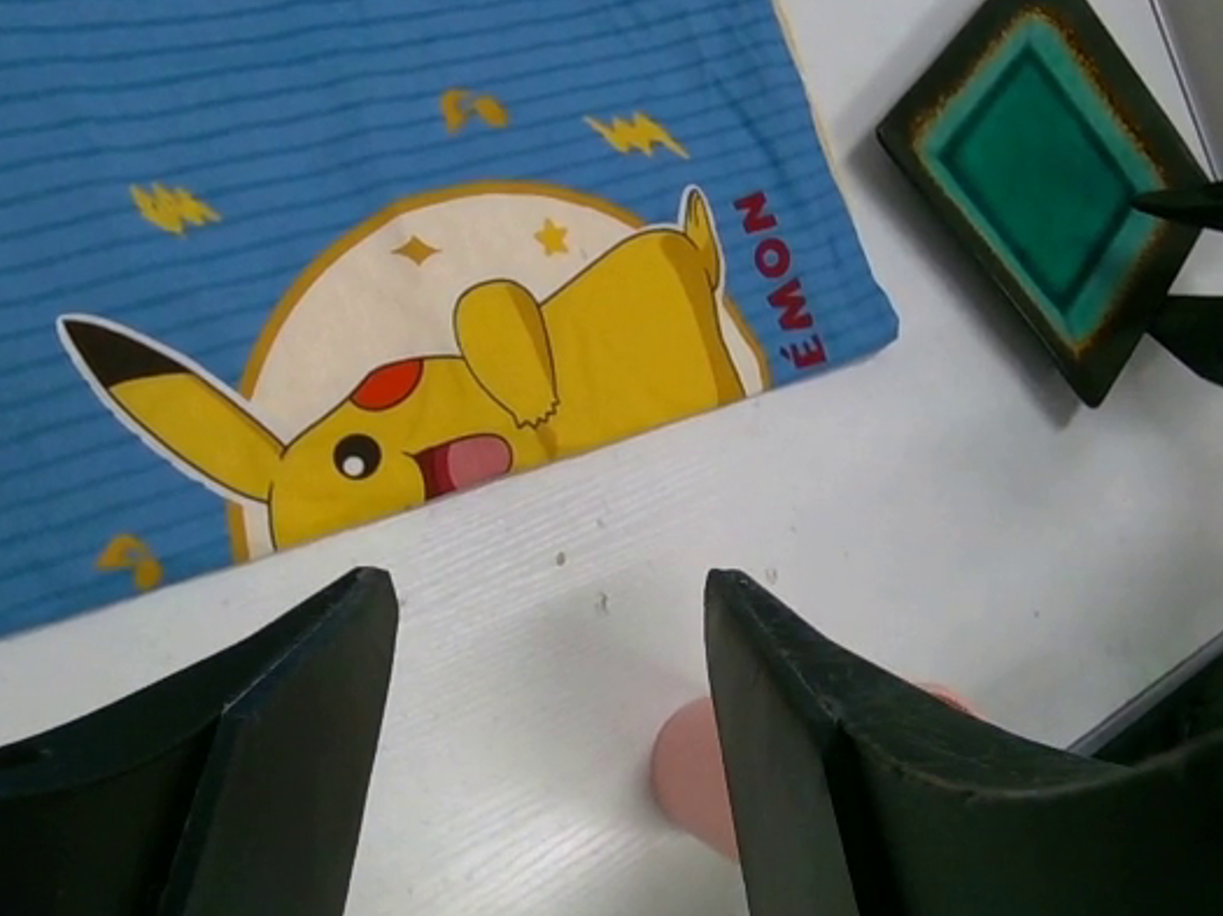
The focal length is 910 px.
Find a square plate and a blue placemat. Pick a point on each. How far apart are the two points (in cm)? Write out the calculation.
Square plate: at (1030, 134), depth ≈ 53.4 cm
Blue placemat: at (364, 215), depth ≈ 36.9 cm
Gap across the image ≈ 36.7 cm
Depth gap = 53.4 - 36.9 = 16.5 cm
Distance = √(gap across the image² + depth gap²) = √(36.7² + 16.5²) = 40.2 cm
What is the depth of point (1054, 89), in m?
0.545
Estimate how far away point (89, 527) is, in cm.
31.1
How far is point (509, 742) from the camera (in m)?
0.369
